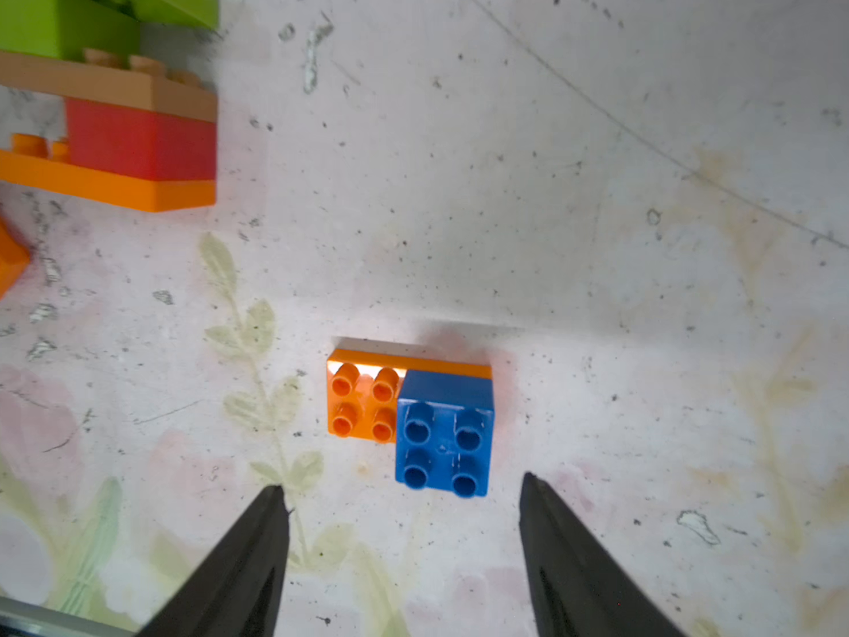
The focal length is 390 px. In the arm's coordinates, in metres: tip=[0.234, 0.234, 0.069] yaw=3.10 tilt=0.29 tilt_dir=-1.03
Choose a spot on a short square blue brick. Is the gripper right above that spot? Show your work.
Short square blue brick: at (446, 432)
Spot straight below the gripper: (418, 434)
Offset right in the image ≈ 0.008 m
Offset up in the image ≈ -0.002 m
Image right, in the arm's axes = (cos(yaw), sin(yaw)) = (cos(3.10), sin(3.10)) = (-0.999, 0.042)
Image up, in the arm's axes = (-sin(yaw), cos(yaw)) = (-0.042, -0.999)
Move = offset right × image right + offset up × image up = 0.008 × (-0.999, 0.042) + (-0.002) × (-0.042, -0.999) = (-0.008, 0.002) m
New position = tip + move = (0.234, 0.234) + (-0.008, 0.002) = (0.226, 0.236) m
Distance to move = √((-0.008)² + 0.002²) = 0.008 m
Lined up (within 0.02 m)? 0.008 < 0.02, so yes
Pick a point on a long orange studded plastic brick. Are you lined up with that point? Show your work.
Long orange studded plastic brick: at (362, 407)
Spot straight below the gripper: (418, 434)
Offset right in the image ≈ -0.026 m
Offset up in the image ≈ -0.007 m, after correcting for the viewing angle (in raw pixels, the point is above the landing spot)
Image right, in the arm's axes = (cos(yaw), sin(yaw)) = (cos(3.10), sin(3.10)) = (-0.999, 0.042)
Image up, in the arm's axes = (-sin(yaw), cos(yaw)) = (-0.042, -0.999)
Move = offset right × image right + offset up × image up = -0.026 × (-0.999, 0.042) + (-0.007) × (-0.042, -0.999) = (0.026, 0.006) m
New position = tip + move = (0.234, 0.234) + (0.026, 0.006) = (0.260, 0.240) m
Distance to move = √(0.026² + 0.006²) = 0.027 m
Lined up (within 0.02 m)? 0.027 ≥ 0.02, so no
